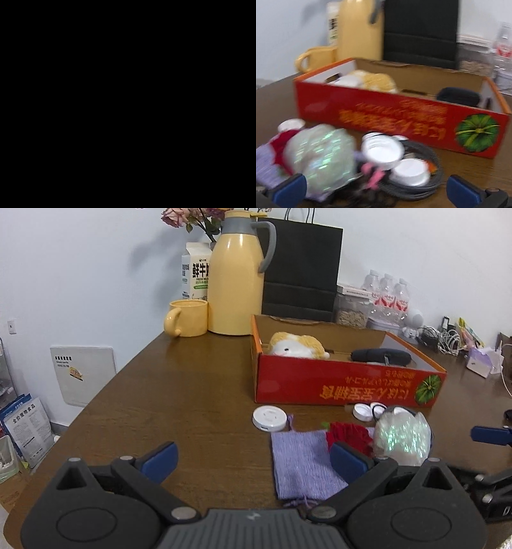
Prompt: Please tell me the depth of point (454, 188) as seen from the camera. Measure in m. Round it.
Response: 0.12

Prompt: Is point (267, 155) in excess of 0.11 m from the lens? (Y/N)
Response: Y

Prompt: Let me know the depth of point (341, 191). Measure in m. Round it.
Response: 0.18

